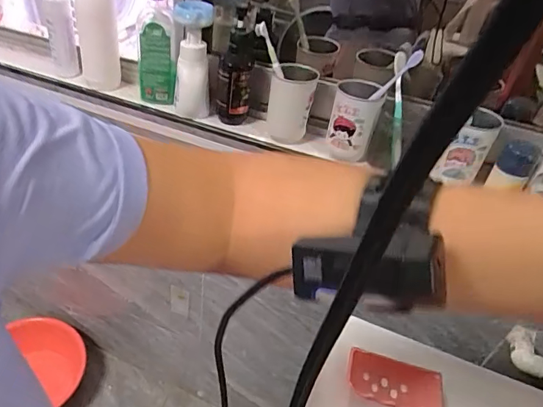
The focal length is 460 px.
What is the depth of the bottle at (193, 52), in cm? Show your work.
Opposite edges: (192, 0), (192, 119)
Actual size ≈ 22.4 cm
Apparent size = 119 - 0 = 119 px
Depth = focal length × actual size / apparent size = 460 × 22.4 / 119 = 86.6 cm
